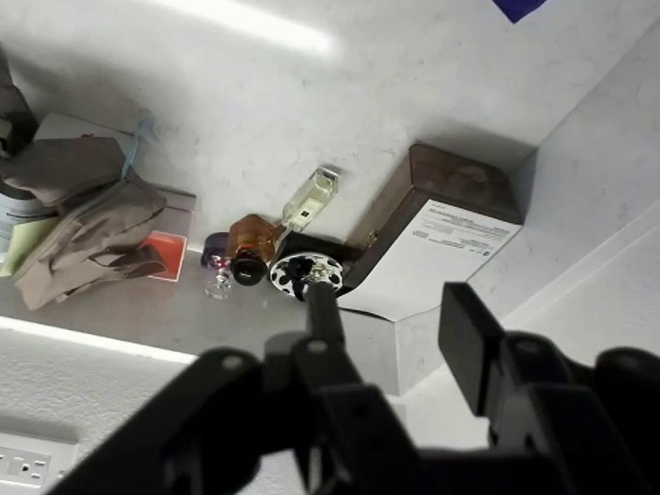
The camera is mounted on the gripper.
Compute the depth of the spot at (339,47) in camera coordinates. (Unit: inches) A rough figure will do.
About 21 in.
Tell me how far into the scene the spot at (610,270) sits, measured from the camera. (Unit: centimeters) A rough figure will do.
About 50 cm.
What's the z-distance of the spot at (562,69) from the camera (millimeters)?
About 546 mm.
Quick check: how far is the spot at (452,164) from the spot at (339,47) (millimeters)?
About 177 mm.
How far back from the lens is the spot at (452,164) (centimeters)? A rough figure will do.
About 61 cm.
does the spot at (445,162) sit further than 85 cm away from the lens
No.
